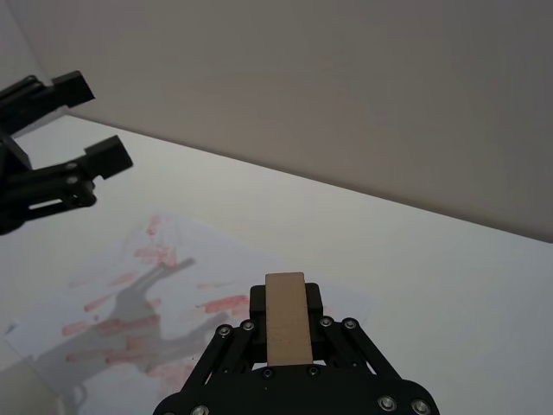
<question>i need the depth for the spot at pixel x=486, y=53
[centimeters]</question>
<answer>26.4cm</answer>
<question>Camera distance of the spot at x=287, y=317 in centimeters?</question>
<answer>14.2cm</answer>
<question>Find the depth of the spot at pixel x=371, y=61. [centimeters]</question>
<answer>32.2cm</answer>
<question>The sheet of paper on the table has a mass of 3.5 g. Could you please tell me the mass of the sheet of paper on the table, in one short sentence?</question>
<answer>The sheet of paper has a mass of 3.5 g.</answer>
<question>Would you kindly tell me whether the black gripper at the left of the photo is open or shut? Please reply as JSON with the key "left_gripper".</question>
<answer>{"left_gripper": "open"}</answer>
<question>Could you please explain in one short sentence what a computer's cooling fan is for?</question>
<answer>It moves air through the computer to keep its parts from overheating.</answer>
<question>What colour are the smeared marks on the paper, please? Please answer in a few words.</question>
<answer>Pinkish red</answer>
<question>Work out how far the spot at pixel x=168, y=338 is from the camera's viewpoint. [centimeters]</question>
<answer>31.3cm</answer>
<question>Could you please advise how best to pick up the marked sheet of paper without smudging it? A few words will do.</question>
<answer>Lift it gently by clean edges</answer>
